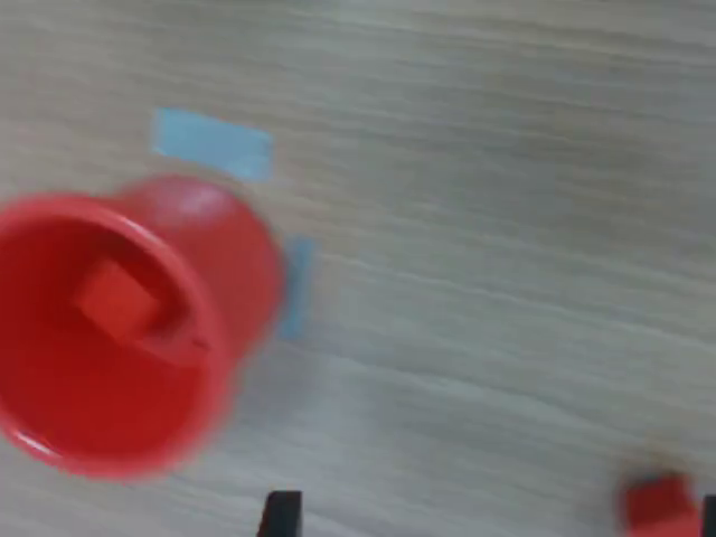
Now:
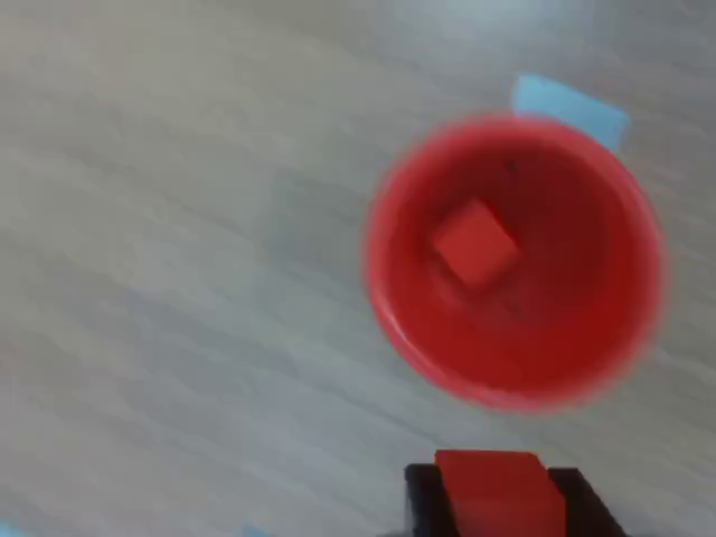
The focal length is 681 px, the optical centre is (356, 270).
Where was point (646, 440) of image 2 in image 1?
[363, 450]
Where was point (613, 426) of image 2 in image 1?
[331, 441]
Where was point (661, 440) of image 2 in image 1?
[377, 448]
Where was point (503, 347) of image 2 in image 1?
[175, 393]
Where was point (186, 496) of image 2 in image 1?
out of view
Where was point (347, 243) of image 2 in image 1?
hidden
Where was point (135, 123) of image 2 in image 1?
out of view
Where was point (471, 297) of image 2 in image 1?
[157, 337]
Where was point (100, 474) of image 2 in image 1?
out of view
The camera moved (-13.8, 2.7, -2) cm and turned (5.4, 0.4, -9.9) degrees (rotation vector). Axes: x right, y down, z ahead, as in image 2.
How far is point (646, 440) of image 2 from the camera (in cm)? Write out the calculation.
In image 1: (363, 450)
Lens distortion: small
Without the rotation = (363, 450) rotated by (-5.4, -0.4, 9.9) degrees = (321, 518)
Disparity in x = 321 - 646 = -325 px
Pixels from centre = 321 - 356 = -35 px
Depth = (focal length * move right - pixels from centre * move ahead) / disparity = (681 * (-13.8) - (-35) * (-2)) / (-325) = (-9397.8 - 70) / (-325) = -9467.8 / (-325) = 29.1 cm
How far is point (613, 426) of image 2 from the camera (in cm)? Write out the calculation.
In image 1: (331, 441)
Lens distortion: small
Without the rotation = (331, 441) rotated by (-5.4, -0.4, 9.9) degrees = (290, 503)
Disparity in x = 290 - 613 = -323 px
Pixels from centre = 290 - 356 = -66 px
Depth = (focal length * move right - pixels from centre * move ahead) / disparity = (681 * (-13.8) - (-66) * (-2)) / (-323) = (-9397.8 - 132) / (-323) = -9529.8 / (-323) = 29.5 cm
